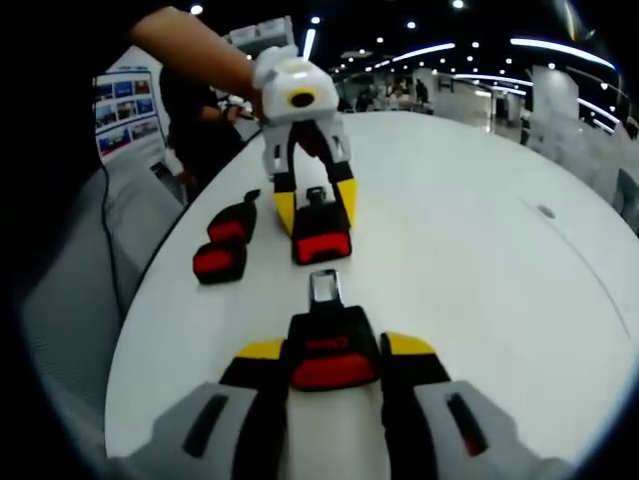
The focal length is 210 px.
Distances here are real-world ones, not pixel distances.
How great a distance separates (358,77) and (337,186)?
599.5cm

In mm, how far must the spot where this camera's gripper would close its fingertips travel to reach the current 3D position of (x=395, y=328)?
44

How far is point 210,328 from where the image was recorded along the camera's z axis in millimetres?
146

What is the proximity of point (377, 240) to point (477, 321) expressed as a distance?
12.2cm

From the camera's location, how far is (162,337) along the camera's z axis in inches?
5.41

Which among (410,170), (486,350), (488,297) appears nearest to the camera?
(486,350)

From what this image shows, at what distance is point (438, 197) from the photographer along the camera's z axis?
0.838ft

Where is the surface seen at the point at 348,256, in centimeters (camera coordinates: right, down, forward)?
(2.1, 1.2, 19.1)

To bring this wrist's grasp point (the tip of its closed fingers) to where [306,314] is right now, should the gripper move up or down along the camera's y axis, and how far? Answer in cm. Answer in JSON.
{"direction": "up", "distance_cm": 2.0}

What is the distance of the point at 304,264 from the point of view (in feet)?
0.61

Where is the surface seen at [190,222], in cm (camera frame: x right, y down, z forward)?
(-23.8, -3.7, 31.1)

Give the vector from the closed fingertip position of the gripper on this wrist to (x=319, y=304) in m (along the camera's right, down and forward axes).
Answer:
(-0.009, -0.024, 0.001)

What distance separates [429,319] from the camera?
129mm

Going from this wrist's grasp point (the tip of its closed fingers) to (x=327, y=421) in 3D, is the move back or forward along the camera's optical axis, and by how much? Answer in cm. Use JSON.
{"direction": "back", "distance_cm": 3.8}

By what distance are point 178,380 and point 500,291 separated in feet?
0.90

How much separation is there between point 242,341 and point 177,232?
0.26 m

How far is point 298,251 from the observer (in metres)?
0.18

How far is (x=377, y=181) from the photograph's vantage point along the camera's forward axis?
314 millimetres

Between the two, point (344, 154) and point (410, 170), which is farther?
point (410, 170)

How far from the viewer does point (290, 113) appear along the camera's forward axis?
0.17m

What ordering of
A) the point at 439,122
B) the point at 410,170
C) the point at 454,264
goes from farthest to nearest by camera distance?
the point at 439,122 → the point at 410,170 → the point at 454,264

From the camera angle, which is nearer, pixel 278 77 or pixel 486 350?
pixel 486 350

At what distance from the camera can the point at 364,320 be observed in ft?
0.36

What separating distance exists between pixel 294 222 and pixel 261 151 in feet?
1.89

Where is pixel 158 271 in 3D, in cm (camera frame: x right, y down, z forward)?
(-22.9, 3.8, 21.7)

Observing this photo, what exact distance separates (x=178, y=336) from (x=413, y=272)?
0.707ft

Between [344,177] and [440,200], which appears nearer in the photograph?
[344,177]
